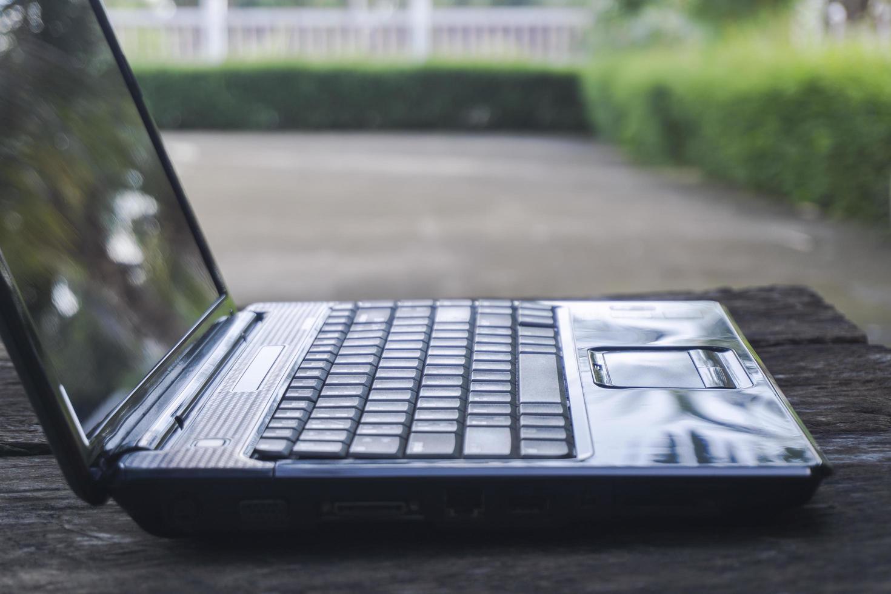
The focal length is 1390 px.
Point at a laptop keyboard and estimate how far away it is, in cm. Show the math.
Location: (428, 385)
Opposite edges: (280, 400), (561, 371)
Size in pixels = √((561 - 280)² + (400 - 371)²) = 282 px
Physical size ≈ 11.1 cm
Distance = focal length × physical size / size in pixels = 1390 × 11.1 / 282 = 54.7 cm
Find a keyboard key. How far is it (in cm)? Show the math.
Location: (377, 446)
Opposite edges: (349, 447), (403, 446)
Size in pixels = √((403 - 349)² + (447 - 446)²) = 54 px
Physical size ≈ 1.9 cm
Distance = focal length × physical size / size in pixels = 1390 × 1.9 / 54 = 48.9 cm
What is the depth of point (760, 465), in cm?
47.1
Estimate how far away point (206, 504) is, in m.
0.479
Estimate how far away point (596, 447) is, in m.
0.485
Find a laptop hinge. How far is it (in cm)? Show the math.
Location: (197, 382)
Opposite edges: (145, 448), (252, 313)
Size in pixels = √((252 - 145)² + (448 - 313)²) = 172 px
Physical size ≈ 7.1 cm
Distance = focal length × physical size / size in pixels = 1390 × 7.1 / 172 = 57.4 cm
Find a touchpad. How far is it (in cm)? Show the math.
Location: (667, 368)
Opposite edges: (591, 366), (743, 371)
Size in pixels = √((743 - 591)² + (371 - 366)²) = 152 px
Physical size ≈ 6.3 cm
Distance = focal length × physical size / size in pixels = 1390 × 6.3 / 152 = 57.6 cm
